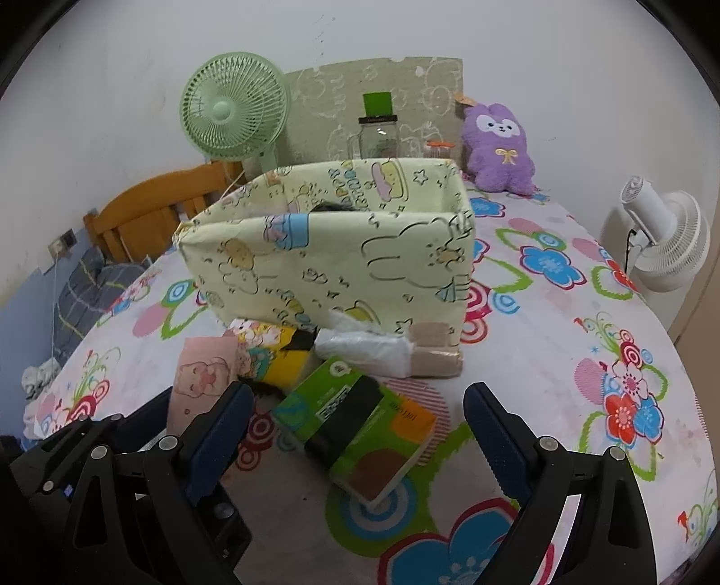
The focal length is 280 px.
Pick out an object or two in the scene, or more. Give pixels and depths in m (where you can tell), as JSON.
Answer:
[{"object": "beige pack", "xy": [437, 356], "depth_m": 0.147}, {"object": "white fan", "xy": [665, 239]}, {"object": "yellow cartoon pack", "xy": [274, 356], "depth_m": 0.158}, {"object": "green tissue pack", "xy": [355, 423], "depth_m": 0.123}, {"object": "purple plush", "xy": [498, 143], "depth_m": 0.387}, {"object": "green desk fan", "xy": [234, 113], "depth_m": 0.334}]

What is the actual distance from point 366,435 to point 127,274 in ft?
3.33

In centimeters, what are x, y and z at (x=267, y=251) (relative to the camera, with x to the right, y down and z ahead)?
(-5.2, -3.2, 15.0)

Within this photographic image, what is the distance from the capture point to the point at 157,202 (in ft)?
2.20

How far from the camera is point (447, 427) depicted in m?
0.14

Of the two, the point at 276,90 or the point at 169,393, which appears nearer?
the point at 169,393

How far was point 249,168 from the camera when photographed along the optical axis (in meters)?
0.61

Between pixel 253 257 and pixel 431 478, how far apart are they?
157mm

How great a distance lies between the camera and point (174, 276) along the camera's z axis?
0.32 metres

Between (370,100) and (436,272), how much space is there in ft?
1.38

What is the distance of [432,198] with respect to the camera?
241mm

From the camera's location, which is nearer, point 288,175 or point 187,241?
point 187,241

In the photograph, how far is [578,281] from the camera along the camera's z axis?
0.21 m

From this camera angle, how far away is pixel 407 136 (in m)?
0.52

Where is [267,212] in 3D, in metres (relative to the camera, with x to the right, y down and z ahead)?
(-0.091, -0.096, 0.257)

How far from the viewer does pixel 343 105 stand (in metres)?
0.49

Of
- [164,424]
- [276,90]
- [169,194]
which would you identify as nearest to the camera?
[164,424]

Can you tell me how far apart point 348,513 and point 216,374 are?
99 mm
